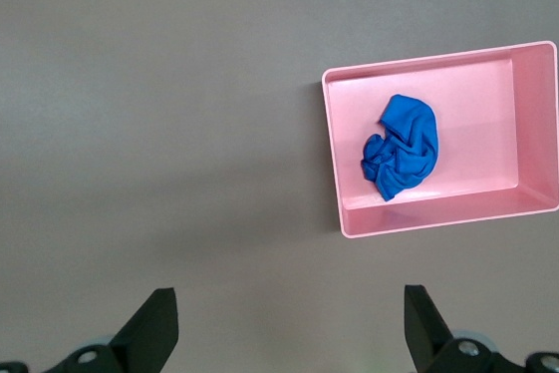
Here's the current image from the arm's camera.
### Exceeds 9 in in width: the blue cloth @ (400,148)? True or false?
false

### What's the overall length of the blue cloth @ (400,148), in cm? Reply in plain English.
The estimate for the length of the blue cloth @ (400,148) is 15.8 cm.

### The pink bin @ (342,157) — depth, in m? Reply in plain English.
In camera coordinates, the pink bin @ (342,157) has a depth of 0.639 m.

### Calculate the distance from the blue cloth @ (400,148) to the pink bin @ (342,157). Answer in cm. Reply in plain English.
The distance from the blue cloth @ (400,148) to the pink bin @ (342,157) is 9.8 cm.

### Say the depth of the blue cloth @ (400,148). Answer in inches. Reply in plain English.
Seen from the camera, the blue cloth @ (400,148) lies at a depth of 23.4 in.

